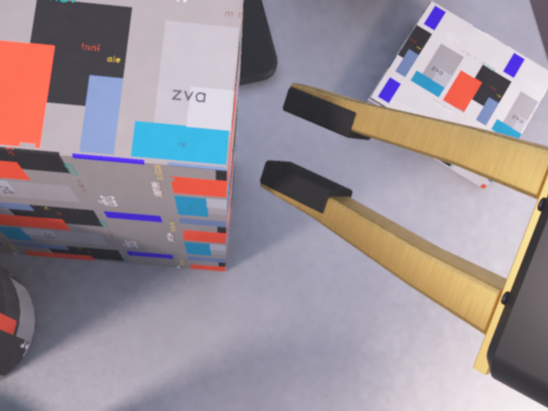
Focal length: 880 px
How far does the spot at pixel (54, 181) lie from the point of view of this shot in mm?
329mm

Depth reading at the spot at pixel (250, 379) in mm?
484mm

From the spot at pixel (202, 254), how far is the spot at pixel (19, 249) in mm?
104mm

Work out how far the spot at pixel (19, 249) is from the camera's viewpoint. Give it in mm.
478mm

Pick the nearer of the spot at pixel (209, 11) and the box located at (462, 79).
the spot at pixel (209, 11)

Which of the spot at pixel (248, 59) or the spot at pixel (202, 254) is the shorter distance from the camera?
the spot at pixel (202, 254)

